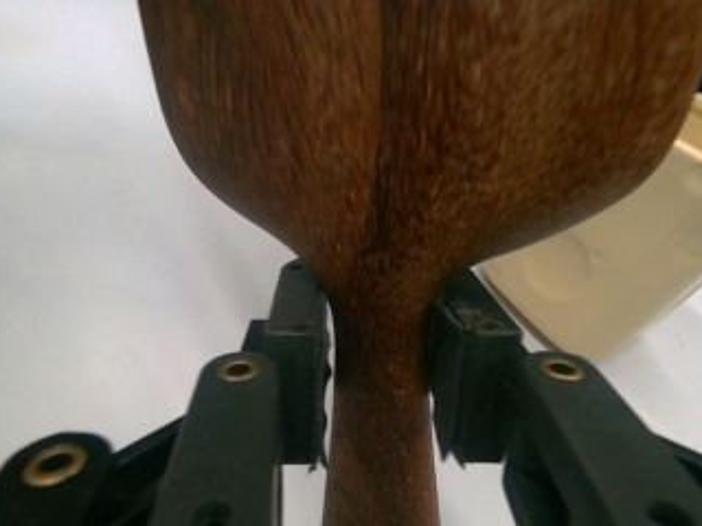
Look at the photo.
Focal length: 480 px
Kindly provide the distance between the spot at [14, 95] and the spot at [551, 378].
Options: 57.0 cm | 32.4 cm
32.4 cm
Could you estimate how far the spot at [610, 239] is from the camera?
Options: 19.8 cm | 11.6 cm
19.8 cm
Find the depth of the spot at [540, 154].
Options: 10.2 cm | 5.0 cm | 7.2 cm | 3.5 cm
7.2 cm
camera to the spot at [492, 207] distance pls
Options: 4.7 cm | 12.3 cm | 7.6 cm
7.6 cm
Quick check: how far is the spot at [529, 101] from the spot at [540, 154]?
0.8 cm
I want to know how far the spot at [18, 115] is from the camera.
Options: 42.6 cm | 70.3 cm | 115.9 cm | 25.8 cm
25.8 cm
